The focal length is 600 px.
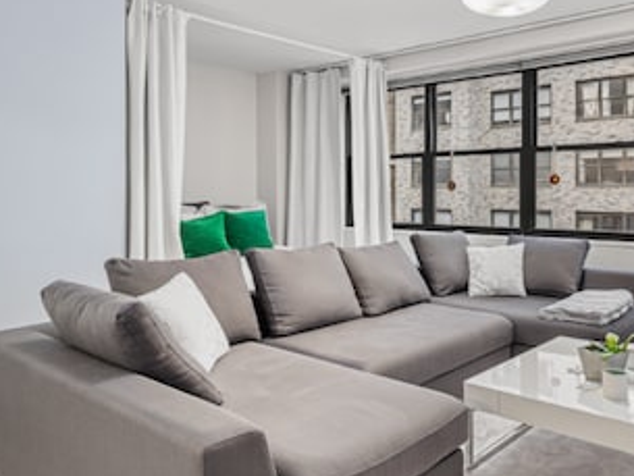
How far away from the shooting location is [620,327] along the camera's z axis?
310 cm

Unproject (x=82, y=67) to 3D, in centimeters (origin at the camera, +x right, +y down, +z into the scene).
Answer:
(-133, -101, 373)

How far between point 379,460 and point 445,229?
4.01 metres

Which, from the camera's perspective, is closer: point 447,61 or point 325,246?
point 325,246

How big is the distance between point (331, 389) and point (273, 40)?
3774mm

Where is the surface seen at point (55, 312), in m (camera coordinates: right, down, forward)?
(-0.82, 0.23, 2.15)

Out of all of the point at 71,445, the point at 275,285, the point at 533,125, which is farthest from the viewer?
the point at 533,125

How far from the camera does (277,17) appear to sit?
182 inches

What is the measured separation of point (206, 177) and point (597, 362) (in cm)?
473

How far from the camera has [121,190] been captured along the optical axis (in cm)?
395

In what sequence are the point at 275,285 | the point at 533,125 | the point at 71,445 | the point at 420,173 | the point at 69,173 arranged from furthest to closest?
the point at 420,173, the point at 533,125, the point at 69,173, the point at 275,285, the point at 71,445

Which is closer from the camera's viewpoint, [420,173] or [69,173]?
[69,173]

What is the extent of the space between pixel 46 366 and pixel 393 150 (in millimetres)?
4491

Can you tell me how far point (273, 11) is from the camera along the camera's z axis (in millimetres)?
4454

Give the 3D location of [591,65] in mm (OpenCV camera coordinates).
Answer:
(2151, -1353, 4333)

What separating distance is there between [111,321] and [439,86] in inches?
172

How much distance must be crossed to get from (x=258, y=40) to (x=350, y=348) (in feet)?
11.0

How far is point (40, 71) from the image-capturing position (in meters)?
3.58

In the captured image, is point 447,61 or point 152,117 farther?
point 447,61

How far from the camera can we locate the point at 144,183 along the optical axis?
4.11 meters

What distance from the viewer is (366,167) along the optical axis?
224 inches

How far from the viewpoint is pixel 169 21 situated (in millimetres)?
4231

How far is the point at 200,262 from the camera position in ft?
9.65
